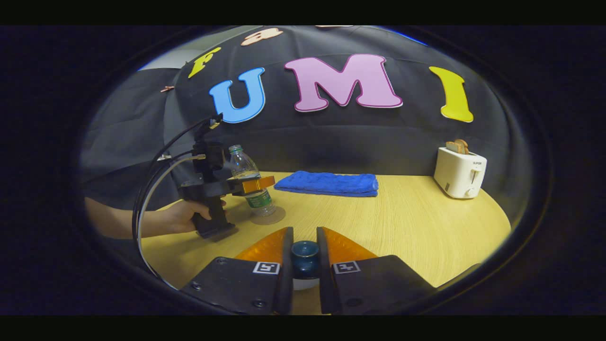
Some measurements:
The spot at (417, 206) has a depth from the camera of 12.9 inches.
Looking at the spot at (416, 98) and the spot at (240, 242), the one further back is the spot at (416, 98).
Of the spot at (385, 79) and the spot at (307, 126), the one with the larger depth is the spot at (307, 126).
